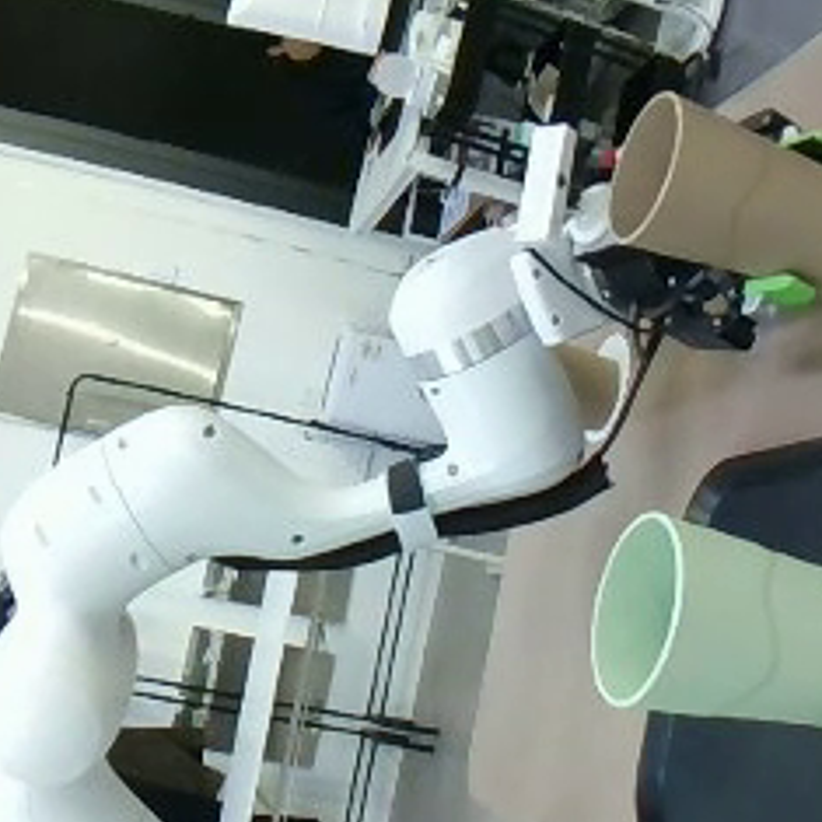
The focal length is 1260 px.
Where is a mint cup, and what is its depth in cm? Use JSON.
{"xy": [715, 627], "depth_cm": 51.0}
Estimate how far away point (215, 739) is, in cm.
409.3
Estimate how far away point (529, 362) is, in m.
0.835
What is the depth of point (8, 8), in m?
4.438
